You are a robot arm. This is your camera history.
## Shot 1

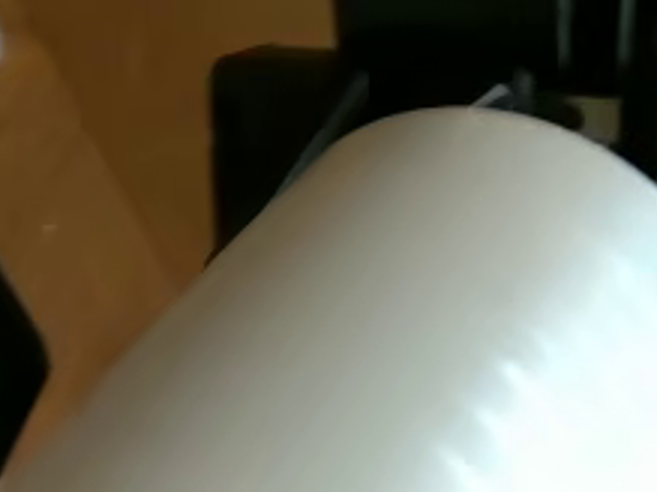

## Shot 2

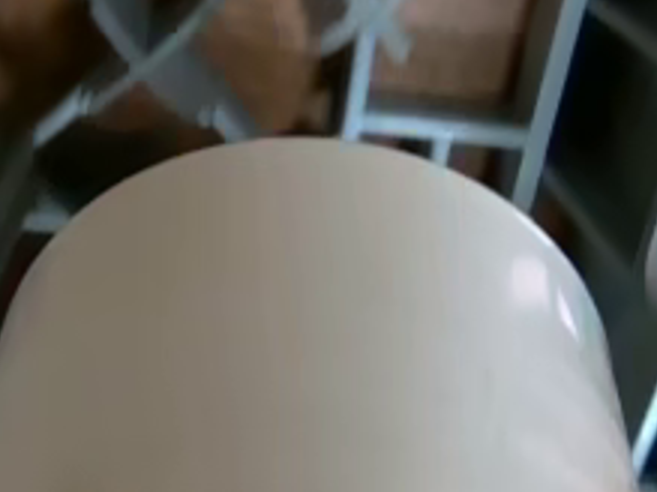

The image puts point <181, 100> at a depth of 7.0 inches.
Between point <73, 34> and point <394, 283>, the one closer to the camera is point <394, 283>.
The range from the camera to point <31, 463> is 3.0 inches.
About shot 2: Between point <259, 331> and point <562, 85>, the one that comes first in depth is point <259, 331>.
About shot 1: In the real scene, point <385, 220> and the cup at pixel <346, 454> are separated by 1.4 inches, point to point.
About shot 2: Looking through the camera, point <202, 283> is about 3.2 inches away.
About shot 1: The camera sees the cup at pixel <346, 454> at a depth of 3.8 inches.
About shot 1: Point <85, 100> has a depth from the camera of 35.9 inches.
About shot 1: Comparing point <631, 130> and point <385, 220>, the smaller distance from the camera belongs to point <385, 220>.
